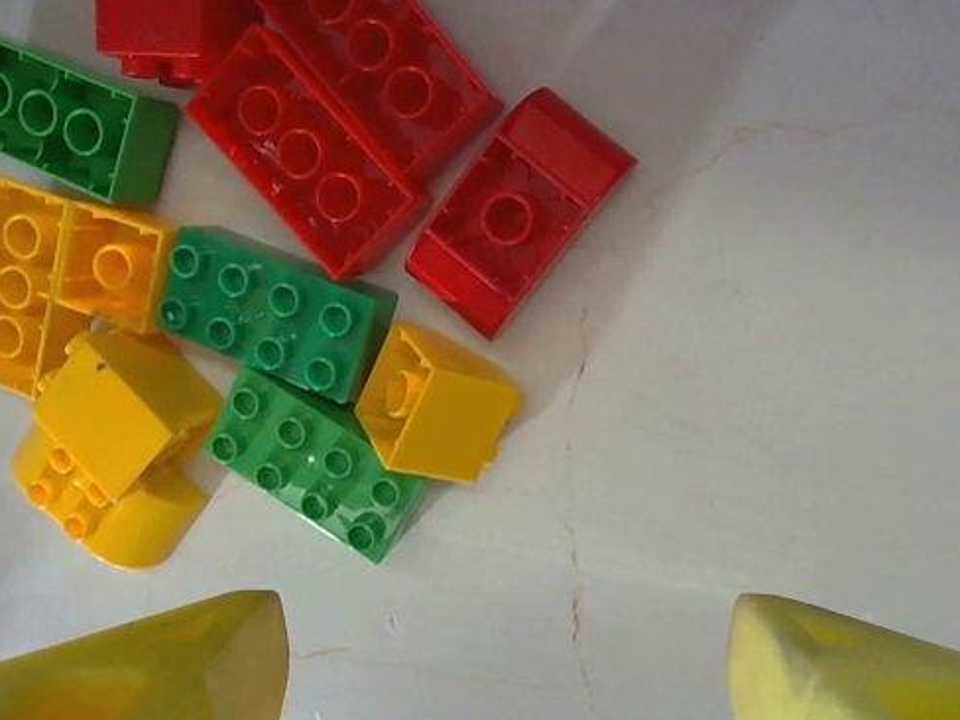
If the red lego at (547,168) were nudged slightly to the right in the image, would the gap between it and the small green brick at (290,441) in the photo shrink? Return JSON. Answer: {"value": "no"}
Would the left-right distance between the small green brick at (290,441) and the red lego at (547,168) start shrinking if the small green brick at (290,441) rolled toward the left of the picture? Return JSON. Answer: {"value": "no"}
